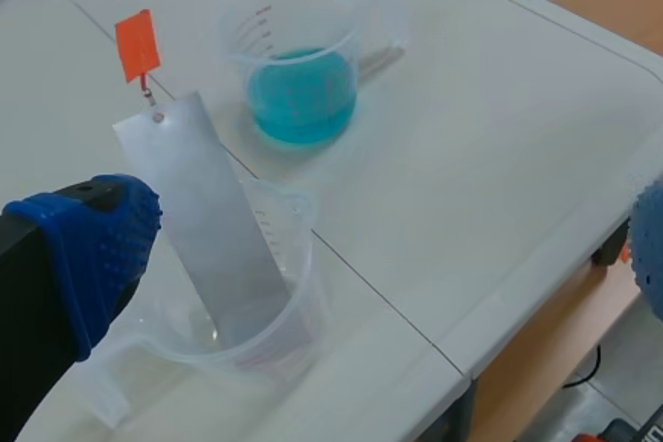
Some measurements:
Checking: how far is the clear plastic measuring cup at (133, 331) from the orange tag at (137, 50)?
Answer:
13.6 cm
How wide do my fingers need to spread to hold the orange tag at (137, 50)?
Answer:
1.9 cm
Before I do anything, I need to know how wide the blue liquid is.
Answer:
7.4 cm
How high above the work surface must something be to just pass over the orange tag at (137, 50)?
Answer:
15.0 cm
